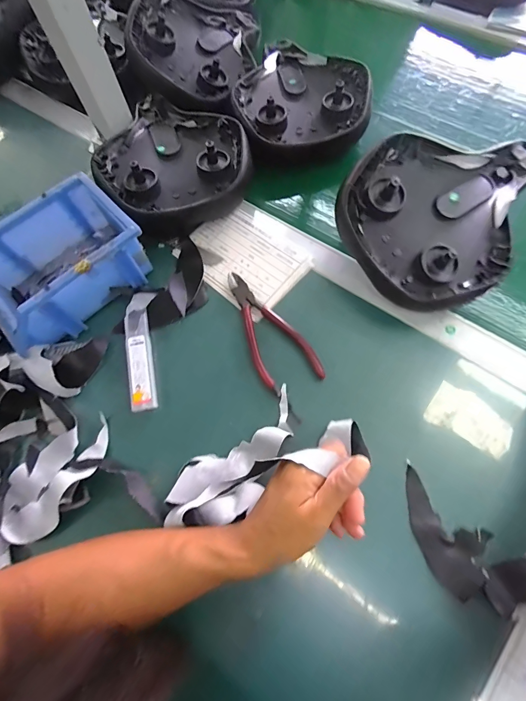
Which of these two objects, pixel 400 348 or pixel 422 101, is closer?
pixel 400 348

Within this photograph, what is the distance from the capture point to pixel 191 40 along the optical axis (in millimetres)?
509

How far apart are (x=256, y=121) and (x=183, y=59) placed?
0.172 m

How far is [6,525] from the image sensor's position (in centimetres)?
32.0

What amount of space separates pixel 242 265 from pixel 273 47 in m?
0.388

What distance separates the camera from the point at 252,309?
0.389m

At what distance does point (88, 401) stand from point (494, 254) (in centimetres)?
44.8

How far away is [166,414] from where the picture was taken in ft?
1.215

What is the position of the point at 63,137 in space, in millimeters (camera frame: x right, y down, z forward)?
(-487, -521, 833)

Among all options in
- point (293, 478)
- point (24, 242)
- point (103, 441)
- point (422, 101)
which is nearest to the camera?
point (293, 478)

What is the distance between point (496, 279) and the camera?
0.333m

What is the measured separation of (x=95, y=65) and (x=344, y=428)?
1.661ft

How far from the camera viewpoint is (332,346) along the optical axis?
1.424 feet

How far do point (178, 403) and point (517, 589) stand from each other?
1.140 ft

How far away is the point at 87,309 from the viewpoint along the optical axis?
39.0 centimetres

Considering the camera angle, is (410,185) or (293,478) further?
(410,185)

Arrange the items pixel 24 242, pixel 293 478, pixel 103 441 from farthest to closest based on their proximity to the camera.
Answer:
pixel 24 242
pixel 103 441
pixel 293 478

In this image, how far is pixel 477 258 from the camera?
1.146 ft

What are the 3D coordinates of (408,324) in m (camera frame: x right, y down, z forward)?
(0.166, -0.030, 0.392)

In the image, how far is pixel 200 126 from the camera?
440 mm

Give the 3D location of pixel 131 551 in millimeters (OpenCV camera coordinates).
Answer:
(-104, 159, 270)

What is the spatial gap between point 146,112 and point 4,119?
408 mm
